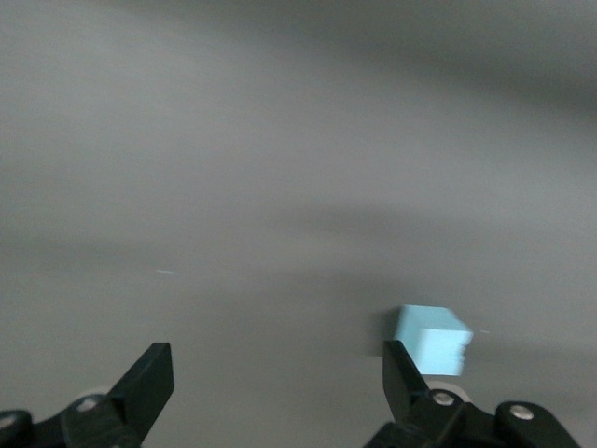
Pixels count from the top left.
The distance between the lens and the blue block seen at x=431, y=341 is 42 cm.
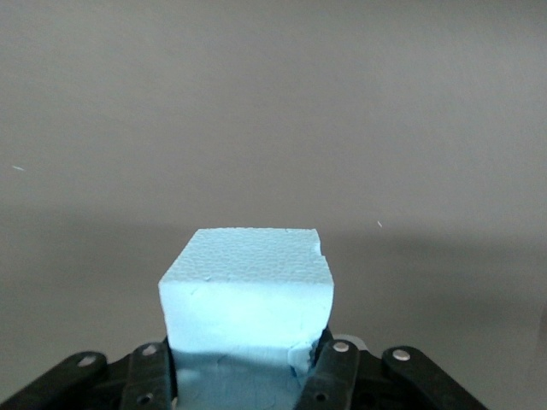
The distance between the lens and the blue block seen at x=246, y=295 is 11 cm.
